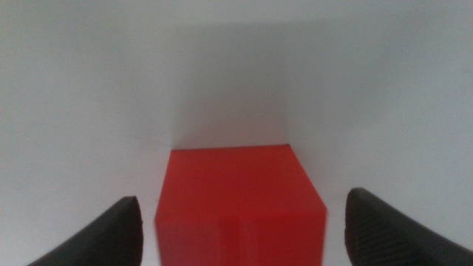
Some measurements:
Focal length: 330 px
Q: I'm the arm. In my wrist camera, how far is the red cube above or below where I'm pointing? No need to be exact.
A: Up by 1 cm
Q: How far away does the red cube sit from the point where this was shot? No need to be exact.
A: 11 cm
